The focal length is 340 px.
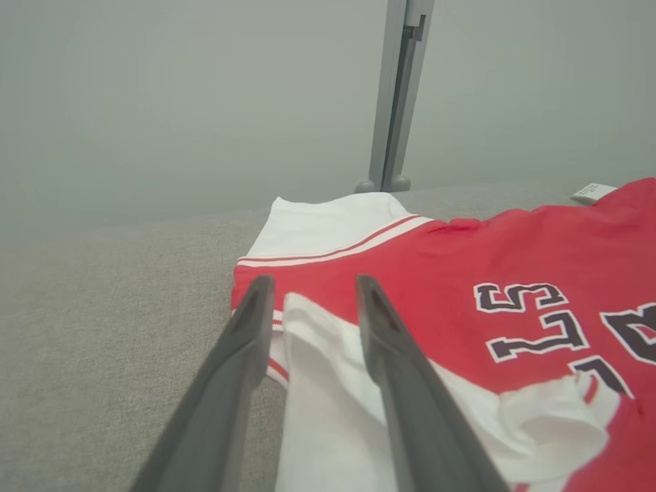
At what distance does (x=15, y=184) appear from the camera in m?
0.474

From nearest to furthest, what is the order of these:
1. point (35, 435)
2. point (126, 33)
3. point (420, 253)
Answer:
point (35, 435)
point (420, 253)
point (126, 33)

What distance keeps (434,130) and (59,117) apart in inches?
22.84

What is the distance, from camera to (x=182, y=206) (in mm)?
559

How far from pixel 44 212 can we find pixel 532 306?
0.651 meters

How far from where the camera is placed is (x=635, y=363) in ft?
0.538

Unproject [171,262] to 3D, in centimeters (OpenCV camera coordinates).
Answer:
(-11.6, 1.2, 24.7)

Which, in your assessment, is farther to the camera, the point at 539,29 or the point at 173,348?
the point at 539,29

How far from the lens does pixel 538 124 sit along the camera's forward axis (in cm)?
65.0

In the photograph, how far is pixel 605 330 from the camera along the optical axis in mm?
182

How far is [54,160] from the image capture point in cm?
47.2

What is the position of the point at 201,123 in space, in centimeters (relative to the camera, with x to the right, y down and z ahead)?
(-18.7, -18.2, 49.9)

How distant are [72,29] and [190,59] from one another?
0.140 meters

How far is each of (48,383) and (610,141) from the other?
979mm

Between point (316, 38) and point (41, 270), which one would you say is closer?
point (41, 270)

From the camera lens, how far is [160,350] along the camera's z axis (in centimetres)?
18.0

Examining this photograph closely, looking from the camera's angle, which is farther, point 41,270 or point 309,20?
point 309,20

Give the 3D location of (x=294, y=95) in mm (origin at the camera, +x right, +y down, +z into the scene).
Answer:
(-49, -227, 511)

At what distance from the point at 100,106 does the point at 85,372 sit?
1.393 feet

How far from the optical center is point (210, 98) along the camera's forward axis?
484 mm

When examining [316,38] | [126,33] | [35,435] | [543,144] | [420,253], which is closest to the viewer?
[35,435]

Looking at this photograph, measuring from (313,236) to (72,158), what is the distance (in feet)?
1.428

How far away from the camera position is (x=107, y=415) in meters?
0.149
